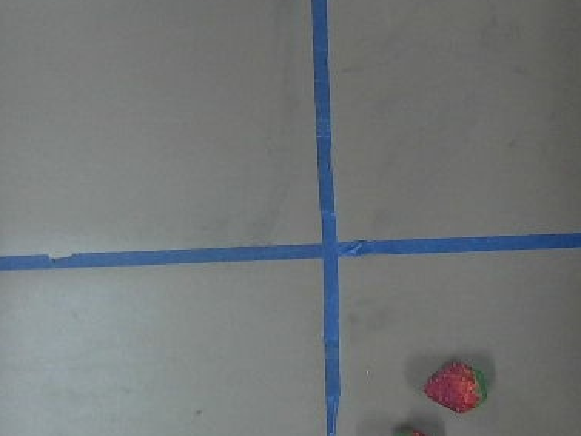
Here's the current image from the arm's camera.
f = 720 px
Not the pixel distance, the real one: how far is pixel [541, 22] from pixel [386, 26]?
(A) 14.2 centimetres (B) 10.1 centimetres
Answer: (B)
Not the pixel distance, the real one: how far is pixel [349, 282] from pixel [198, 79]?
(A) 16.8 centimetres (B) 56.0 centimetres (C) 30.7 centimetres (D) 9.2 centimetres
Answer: (A)
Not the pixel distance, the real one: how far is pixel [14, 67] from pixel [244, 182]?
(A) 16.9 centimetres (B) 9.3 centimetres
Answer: (A)
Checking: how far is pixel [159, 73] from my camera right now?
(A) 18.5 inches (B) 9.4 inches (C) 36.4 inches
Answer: (A)
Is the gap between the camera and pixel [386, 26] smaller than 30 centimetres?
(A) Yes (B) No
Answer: (B)
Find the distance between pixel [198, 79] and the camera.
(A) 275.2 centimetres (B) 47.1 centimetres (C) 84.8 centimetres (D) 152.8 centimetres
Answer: (B)
